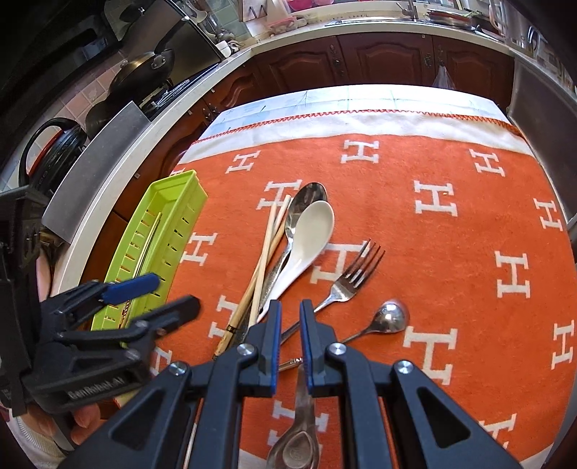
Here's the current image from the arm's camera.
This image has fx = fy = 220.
quick check: point (162, 160) or point (206, 74) closer to cam? Reply in plain English. It's point (162, 160).
Can you estimate how far point (249, 81) is from point (343, 318)? No need to be exact. Reply in plain English. That's roughly 35 inches.
Using depth, how far is point (350, 335) from point (206, 74)? No need to be exact. Reply in plain English. Somewhere around 33 inches.
Now determine: point (350, 335) or point (276, 316), which is farther from the camera? Reply in plain English. Point (350, 335), I'd say.
As seen in the photo, which lies farther from the camera: point (249, 81) or point (279, 275)? Reply in plain English. The more distant is point (249, 81).
Estimate the distance from the camera to point (343, 318). No need to be exact. Reply in plain English. Close to 7 inches.
For the log: distance between point (276, 316) and point (162, 160)? No need to be exact. Reply in plain English. Somewhere around 20 inches.
